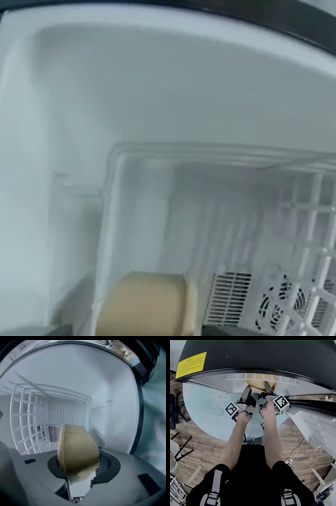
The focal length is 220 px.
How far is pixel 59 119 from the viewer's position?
0.332 feet

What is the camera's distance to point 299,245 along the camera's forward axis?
0.273 metres

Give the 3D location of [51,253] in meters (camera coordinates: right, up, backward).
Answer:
(-0.062, -0.044, -0.103)

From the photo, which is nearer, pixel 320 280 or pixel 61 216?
pixel 61 216

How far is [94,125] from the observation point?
144 millimetres

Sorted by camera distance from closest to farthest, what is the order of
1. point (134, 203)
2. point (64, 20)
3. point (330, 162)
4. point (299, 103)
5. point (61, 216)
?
point (64, 20), point (299, 103), point (61, 216), point (330, 162), point (134, 203)

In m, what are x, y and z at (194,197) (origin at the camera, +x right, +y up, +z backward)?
(0.031, -0.034, -0.267)

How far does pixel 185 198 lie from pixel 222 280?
0.118 metres

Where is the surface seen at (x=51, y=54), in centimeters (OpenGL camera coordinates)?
(-4.0, 4.2, -7.2)

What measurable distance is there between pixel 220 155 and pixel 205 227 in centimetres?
10.3

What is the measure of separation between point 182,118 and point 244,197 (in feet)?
0.572

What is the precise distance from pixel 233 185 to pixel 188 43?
0.223 meters

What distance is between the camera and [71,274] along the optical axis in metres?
0.139

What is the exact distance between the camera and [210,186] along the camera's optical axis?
270mm

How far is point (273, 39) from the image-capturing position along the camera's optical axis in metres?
0.067

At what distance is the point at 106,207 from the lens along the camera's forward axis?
23.4cm

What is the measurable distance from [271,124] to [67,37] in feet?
0.345

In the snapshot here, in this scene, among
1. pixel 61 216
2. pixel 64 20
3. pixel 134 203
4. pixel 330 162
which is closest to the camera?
pixel 64 20

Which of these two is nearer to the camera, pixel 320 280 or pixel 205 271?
pixel 320 280

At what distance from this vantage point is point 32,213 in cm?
8.5

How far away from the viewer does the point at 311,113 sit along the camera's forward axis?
9.9 cm

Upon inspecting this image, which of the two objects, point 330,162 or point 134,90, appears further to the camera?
point 330,162
